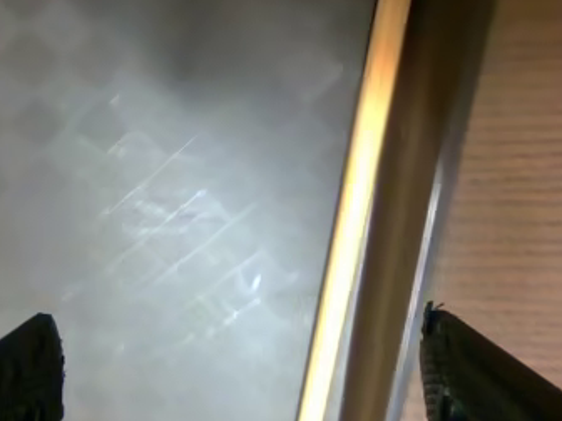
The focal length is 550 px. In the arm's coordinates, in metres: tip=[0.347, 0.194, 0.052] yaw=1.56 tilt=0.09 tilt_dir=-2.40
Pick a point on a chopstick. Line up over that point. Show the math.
Chopstick: pixel (372, 164)
Spot straight below the gripper: (245, 206)
Gap right in the picture ≈ 0.034 m
Gap up in the picture ≈ 0.014 m
Picture right, in the arm's axes = (cos(yaw), sin(yaw)) = (cos(1.56), sin(1.56)) = (0.011, 1.000)
Picture up, in the arm's axes = (-sin(yaw), cos(yaw)) = (-1.000, 0.011)
Move = gap right × picture right + gap up × picture up = 0.034 × (0.011, 1.000) + 0.014 × (-1.000, 0.011) = (-0.014, 0.034) m
New position = tip + move = (0.347, 0.194) + (-0.014, 0.034) = (0.333, 0.228) m
Distance to move = √((-0.014)² + 0.034²) = 0.037 m
Lined up to begin with (within 0.02 m)? 0.037 ≥ 0.02, so no
